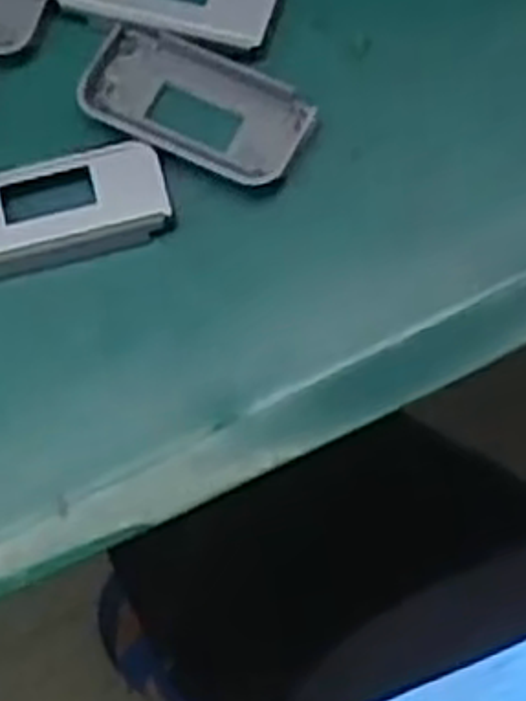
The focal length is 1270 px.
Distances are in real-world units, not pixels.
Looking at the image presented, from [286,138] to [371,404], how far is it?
94mm

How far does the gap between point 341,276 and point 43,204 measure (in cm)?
9.9

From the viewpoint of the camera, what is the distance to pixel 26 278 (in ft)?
1.404

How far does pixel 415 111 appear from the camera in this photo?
432 mm

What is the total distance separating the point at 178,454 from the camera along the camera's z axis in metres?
0.400

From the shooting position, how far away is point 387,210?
0.424 metres

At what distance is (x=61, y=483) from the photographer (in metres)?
0.402

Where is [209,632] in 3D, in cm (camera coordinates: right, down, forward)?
(-3.0, 15.8, 70.8)

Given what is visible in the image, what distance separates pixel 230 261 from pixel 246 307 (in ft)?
0.055

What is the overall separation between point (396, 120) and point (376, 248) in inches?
1.78

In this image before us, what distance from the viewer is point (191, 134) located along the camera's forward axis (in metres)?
0.434

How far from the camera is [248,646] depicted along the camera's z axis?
0.714 m

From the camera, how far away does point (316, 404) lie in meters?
0.402

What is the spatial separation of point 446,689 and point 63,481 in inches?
7.58

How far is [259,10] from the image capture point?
1.453ft

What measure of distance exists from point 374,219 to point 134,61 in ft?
0.320

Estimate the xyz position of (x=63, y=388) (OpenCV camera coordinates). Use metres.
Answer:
(-0.063, 0.013, 0.415)

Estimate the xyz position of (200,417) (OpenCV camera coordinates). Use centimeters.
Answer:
(-1.9, 2.1, 40.6)
